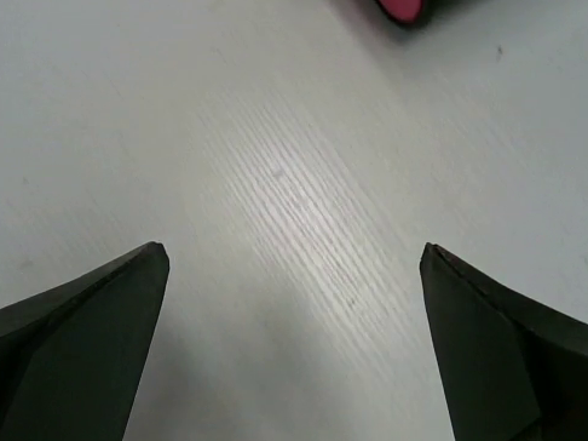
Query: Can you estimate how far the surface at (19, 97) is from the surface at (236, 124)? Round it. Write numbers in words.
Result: Five inches
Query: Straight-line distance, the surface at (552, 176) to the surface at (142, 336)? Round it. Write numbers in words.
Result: Eleven inches
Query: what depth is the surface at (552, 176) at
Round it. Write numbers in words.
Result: Twelve inches
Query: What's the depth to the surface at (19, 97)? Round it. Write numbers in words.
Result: Eleven inches
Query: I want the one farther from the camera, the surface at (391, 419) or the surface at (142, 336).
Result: The surface at (391, 419)
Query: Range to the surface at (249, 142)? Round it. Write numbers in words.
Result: Twelve inches
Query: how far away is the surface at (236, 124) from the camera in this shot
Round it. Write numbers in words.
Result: Twelve inches
